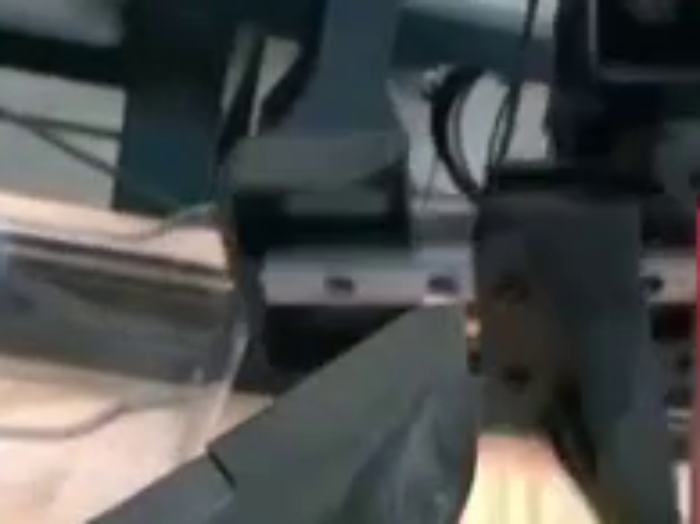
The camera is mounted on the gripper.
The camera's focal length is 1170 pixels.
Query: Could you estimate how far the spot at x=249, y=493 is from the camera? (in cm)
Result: ~7.3 centimeters.
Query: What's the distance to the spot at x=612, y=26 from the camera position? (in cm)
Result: ~20.7 centimeters.
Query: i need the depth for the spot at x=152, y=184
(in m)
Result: ~1.046 meters.
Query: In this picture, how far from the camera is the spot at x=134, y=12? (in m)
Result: ~0.956 meters.
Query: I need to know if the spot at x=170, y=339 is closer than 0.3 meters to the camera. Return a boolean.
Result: False
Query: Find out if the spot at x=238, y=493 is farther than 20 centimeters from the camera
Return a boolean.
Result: False
